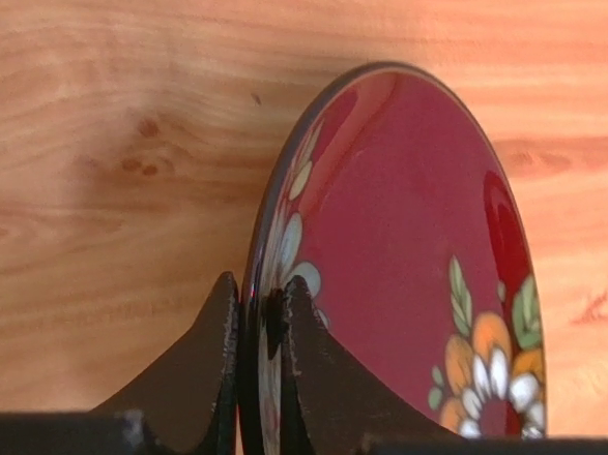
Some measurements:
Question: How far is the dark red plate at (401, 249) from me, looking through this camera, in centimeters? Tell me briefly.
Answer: The distance from the camera to the dark red plate at (401, 249) is 19.4 cm.

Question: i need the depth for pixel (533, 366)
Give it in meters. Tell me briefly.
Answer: The z-distance from the camera to pixel (533, 366) is 0.232 m.

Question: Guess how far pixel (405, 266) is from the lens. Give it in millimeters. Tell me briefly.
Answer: The distance between the lens and pixel (405, 266) is 195 mm.

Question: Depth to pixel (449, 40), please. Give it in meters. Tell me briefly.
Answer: The range from the camera to pixel (449, 40) is 0.229 m.

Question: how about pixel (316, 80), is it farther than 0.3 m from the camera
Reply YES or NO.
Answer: NO.

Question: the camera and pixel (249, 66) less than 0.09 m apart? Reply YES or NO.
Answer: NO.

